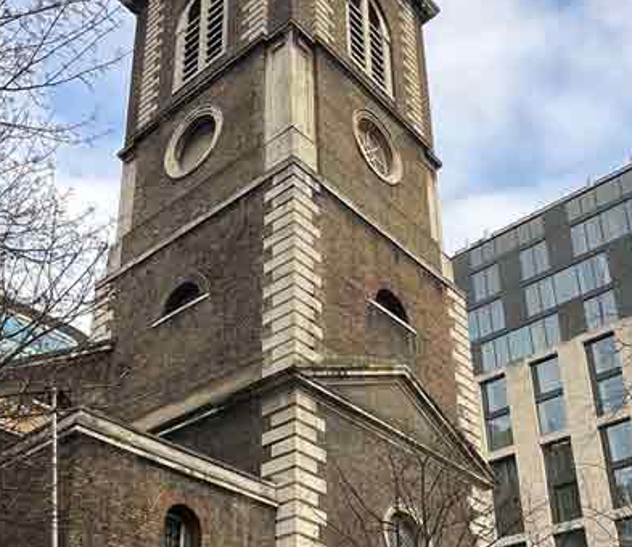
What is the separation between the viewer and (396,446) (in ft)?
64.7

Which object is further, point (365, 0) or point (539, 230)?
point (539, 230)

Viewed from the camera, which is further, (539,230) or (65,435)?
(539,230)

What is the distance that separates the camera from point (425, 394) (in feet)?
69.3

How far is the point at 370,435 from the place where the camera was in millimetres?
19069

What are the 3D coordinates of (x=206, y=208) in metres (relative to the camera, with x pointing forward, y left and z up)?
(22.50, 2.51, 1.50)

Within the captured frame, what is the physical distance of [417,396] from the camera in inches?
826

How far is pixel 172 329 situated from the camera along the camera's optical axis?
21234 mm

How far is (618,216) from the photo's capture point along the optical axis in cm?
5607

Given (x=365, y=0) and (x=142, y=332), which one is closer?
(x=142, y=332)

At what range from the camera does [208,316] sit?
20533 millimetres

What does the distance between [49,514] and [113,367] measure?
8.94 m

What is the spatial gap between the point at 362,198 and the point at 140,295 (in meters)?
5.65

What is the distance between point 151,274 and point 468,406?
8.09 metres

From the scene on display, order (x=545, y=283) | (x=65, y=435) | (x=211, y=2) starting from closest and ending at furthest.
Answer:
(x=65, y=435), (x=211, y=2), (x=545, y=283)

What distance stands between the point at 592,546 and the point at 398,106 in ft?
92.3

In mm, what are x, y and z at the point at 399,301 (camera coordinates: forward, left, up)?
(23160, -1880, -637)

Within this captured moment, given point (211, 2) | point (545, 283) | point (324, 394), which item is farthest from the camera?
point (545, 283)

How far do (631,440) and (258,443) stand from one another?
3584 centimetres

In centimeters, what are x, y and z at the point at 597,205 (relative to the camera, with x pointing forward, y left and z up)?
(5747, -1550, 386)

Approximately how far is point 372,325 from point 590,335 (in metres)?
34.2

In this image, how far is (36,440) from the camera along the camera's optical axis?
14.8 meters

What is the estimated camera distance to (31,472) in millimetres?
14896
